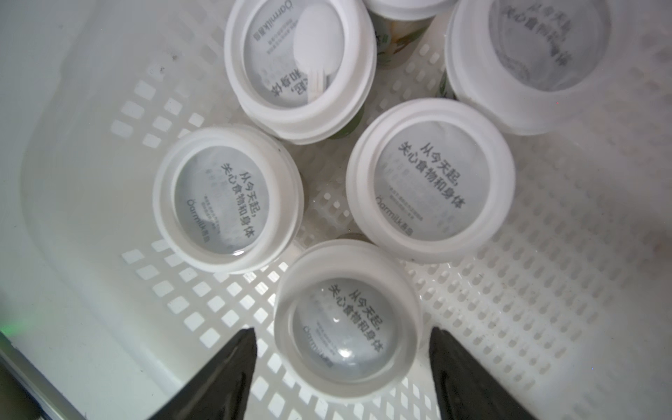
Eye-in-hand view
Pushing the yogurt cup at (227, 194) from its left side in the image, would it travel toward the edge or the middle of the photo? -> The middle
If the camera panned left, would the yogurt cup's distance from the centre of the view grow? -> No
